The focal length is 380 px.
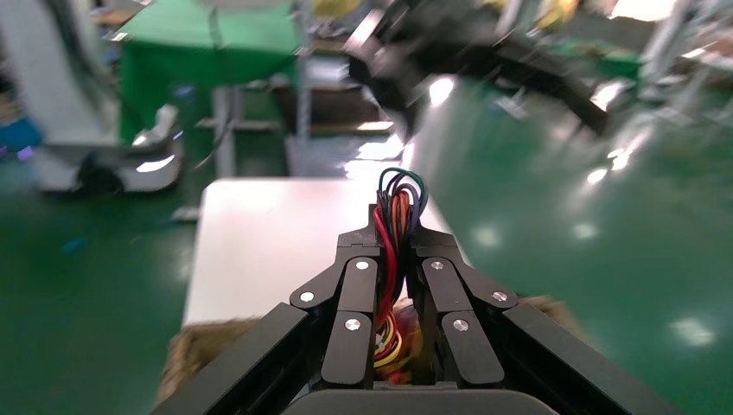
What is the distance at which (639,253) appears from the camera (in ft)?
6.14

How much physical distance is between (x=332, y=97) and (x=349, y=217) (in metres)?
1.25

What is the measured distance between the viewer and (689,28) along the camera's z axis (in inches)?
136.59

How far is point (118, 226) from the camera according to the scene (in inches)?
68.48

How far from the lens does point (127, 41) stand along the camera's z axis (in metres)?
1.22

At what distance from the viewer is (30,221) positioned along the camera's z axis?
172.2 centimetres

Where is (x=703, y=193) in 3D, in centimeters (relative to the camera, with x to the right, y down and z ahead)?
(215.4, -12.0, 240.6)

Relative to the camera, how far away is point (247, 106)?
2.87m

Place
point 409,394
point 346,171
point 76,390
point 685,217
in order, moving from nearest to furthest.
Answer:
point 409,394, point 76,390, point 346,171, point 685,217

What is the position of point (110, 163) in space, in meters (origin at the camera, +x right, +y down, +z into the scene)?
(-1.215, -0.225, 1.755)

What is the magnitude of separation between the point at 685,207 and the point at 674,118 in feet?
5.62

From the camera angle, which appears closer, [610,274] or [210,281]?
[210,281]

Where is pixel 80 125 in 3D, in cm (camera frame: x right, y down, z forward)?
(-127.8, -38.2, 165.5)

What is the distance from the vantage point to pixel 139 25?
130.5 cm

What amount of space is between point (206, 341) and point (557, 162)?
2680 mm

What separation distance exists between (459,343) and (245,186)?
0.94 meters

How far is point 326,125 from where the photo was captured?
1727mm

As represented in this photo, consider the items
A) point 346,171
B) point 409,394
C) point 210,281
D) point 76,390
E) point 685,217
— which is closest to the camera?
point 409,394

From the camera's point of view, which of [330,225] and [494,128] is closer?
[330,225]

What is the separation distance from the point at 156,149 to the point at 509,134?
7.771ft

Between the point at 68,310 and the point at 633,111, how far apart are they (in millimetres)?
4319

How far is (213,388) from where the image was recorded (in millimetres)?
71

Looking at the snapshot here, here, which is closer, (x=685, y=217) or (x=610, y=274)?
(x=610, y=274)
